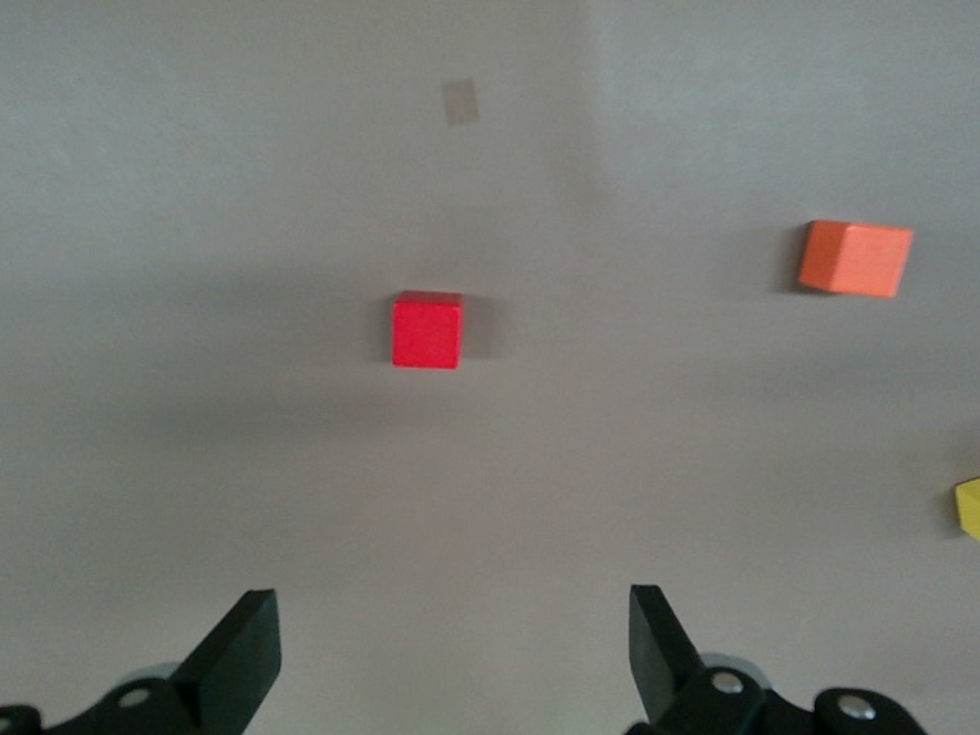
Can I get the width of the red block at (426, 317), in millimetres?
It's about 50 millimetres across.
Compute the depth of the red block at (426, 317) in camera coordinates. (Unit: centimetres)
The camera is 42.9 centimetres from the red block at (426, 317).
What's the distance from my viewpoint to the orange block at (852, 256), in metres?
Roughly 0.421 metres.
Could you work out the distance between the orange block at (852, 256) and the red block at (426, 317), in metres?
They're about 0.308 metres apart.
